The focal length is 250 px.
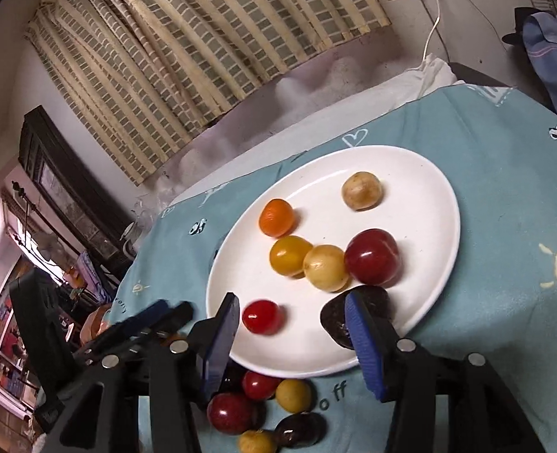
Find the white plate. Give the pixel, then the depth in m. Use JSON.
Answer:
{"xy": [440, 196], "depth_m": 0.166}

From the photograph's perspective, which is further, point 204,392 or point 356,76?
point 356,76

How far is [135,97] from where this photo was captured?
3.093ft

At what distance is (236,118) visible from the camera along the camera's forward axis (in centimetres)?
102.2

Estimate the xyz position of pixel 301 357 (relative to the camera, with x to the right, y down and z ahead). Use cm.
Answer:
(1.6, 9.7, 16.8)

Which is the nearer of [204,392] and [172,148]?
[204,392]

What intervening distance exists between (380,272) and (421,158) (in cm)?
12.0

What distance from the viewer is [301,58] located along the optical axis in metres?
0.73

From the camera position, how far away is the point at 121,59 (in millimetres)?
733

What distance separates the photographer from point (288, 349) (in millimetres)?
182

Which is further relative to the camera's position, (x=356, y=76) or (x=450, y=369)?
(x=356, y=76)

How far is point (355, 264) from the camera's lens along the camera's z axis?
6.50 inches

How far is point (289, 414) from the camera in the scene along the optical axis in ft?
0.48

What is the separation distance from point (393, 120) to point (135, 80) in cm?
102.8

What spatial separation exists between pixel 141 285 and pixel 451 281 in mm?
513

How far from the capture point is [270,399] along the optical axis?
0.539ft

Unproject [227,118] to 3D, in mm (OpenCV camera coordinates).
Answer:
(-230, -480, 1027)

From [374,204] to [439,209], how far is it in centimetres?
7.7
